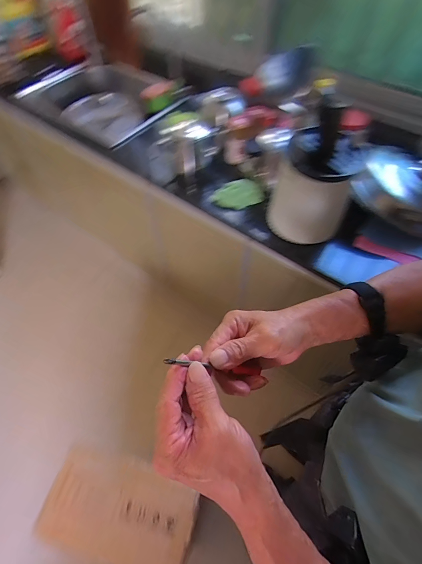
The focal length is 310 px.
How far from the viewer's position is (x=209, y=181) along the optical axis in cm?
96.4

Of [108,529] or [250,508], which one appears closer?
[250,508]

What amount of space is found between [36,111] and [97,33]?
54.1 cm

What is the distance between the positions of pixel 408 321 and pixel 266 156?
0.635 metres

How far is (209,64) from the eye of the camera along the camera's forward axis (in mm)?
1124

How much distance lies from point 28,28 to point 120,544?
1.809m

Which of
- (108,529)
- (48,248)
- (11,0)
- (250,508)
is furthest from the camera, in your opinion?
(48,248)

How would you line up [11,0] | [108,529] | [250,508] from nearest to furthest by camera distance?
1. [250,508]
2. [108,529]
3. [11,0]

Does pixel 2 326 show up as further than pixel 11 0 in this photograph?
Yes

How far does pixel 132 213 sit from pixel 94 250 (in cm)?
38.0

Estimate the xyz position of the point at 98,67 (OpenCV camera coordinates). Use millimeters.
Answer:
(-479, -911, 1314)

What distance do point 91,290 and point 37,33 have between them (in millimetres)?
1189

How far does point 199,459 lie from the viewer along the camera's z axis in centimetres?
23.8

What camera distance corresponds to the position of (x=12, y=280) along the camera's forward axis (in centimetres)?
171.2

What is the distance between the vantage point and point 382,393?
356 millimetres

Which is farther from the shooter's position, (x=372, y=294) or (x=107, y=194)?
(x=107, y=194)

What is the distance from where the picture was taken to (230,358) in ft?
0.988

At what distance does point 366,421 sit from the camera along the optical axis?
0.338 meters

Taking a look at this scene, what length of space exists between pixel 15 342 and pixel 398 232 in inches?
77.06

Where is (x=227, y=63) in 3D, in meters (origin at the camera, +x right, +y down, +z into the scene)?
(0.057, -0.764, 1.085)

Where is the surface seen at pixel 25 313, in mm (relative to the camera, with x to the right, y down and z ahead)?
(-1075, 185, 1796)

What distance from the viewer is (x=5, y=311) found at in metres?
1.745

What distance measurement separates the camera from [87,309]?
1.768 meters
